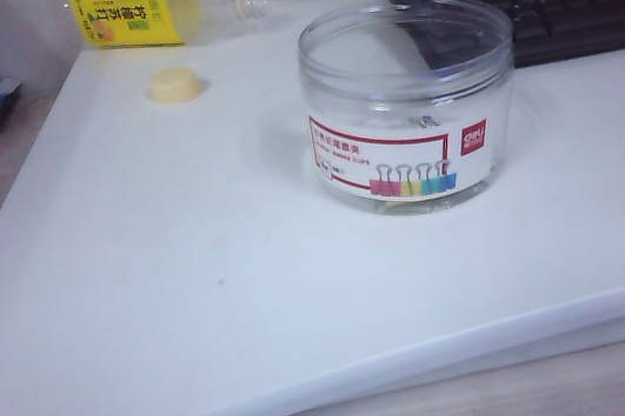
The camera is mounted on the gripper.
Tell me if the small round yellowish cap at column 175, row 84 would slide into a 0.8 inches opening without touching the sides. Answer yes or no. no
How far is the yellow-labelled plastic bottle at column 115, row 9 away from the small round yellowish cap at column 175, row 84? ~4.8 inches
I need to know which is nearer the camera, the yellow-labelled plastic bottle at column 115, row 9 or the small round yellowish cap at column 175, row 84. the small round yellowish cap
